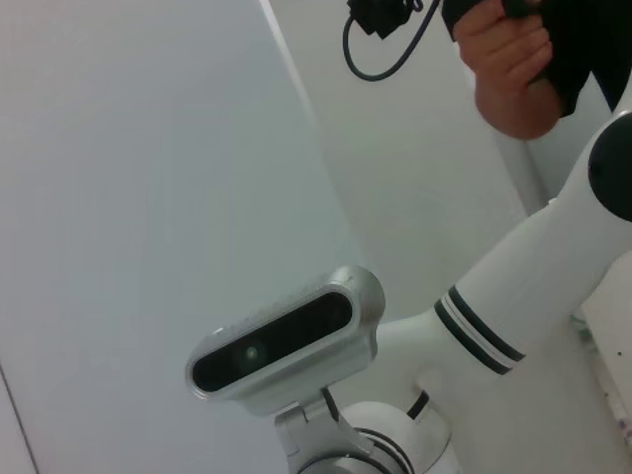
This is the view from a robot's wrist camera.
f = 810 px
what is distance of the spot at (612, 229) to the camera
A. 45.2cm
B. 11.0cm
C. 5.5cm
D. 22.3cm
A
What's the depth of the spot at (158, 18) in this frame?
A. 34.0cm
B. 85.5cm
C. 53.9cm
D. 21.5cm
B
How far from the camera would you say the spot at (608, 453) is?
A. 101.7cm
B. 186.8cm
B
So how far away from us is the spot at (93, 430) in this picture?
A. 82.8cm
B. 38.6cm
A
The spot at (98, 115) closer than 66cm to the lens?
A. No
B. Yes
A
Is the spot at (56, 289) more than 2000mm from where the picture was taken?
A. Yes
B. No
B
